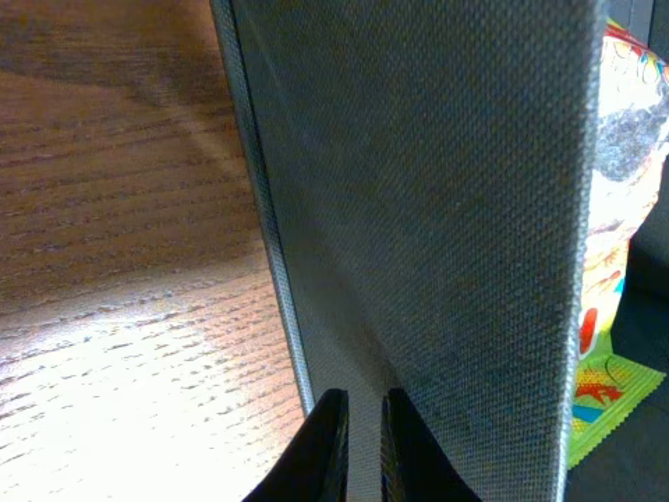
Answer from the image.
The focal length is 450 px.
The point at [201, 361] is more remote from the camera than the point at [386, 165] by 1.8 in.
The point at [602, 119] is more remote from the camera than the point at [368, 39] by 2.2 in.
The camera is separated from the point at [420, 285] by 3.0 in.
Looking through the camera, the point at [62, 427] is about 4.1 in away.
